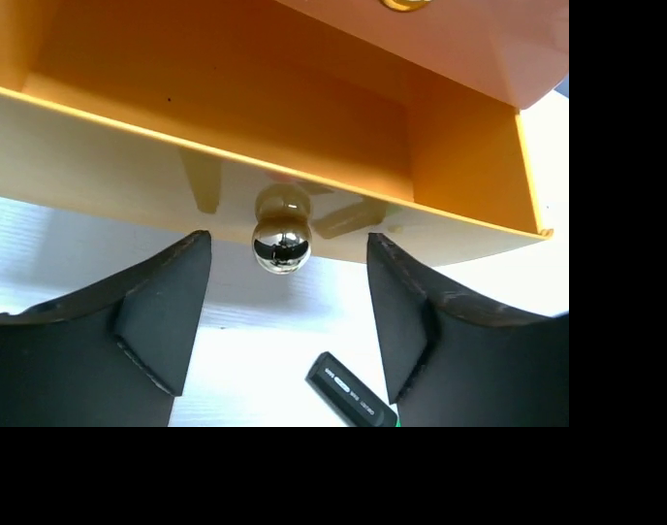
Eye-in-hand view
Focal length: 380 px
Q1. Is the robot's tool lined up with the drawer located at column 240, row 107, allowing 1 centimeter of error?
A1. No.

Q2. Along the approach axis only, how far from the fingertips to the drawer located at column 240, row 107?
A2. Approx. 8.3 centimeters.

